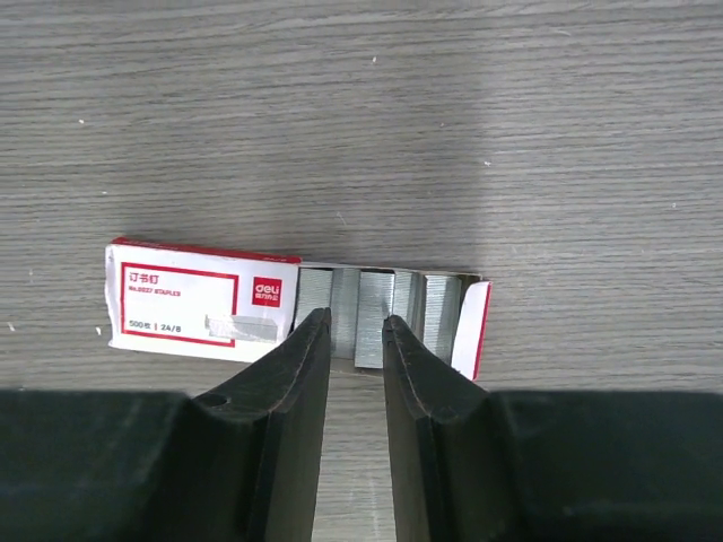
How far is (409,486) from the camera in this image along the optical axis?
69mm

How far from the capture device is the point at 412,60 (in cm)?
15.2

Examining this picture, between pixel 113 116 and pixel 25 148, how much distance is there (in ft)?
0.12

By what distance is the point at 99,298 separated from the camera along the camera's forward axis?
169mm

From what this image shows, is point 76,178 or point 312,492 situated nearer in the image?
point 312,492

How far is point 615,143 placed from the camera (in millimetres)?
155

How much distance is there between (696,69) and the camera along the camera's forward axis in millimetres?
150

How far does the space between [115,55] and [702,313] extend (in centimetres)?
23.4

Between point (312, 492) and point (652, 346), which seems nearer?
point (312, 492)

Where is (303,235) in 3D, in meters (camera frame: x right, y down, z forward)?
(-0.022, -0.013, 0.163)

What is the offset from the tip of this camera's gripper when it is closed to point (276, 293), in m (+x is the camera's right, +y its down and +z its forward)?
(-0.028, -0.010, 0.005)

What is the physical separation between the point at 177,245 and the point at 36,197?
0.06m

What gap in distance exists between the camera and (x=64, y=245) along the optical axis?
165mm

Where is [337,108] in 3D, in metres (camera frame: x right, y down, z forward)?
(-0.009, -0.057, 0.155)

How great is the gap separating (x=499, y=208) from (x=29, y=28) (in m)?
0.18

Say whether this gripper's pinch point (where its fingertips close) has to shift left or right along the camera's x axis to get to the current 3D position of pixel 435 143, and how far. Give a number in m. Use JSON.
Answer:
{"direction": "right", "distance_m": 0.028}

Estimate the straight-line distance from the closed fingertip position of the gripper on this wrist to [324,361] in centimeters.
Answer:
2.3

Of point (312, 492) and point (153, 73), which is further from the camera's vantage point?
point (153, 73)

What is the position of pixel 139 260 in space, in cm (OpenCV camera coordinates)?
(-7.9, -0.4, 15.5)

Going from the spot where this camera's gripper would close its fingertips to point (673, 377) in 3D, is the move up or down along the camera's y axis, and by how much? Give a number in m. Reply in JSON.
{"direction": "down", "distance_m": 0.024}

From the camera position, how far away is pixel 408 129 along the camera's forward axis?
15.6 centimetres

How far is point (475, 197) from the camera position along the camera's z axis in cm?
15.9

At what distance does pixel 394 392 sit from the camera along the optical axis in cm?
9.3

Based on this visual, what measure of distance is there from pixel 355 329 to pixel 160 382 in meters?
0.08

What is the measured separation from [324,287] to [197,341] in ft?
0.17
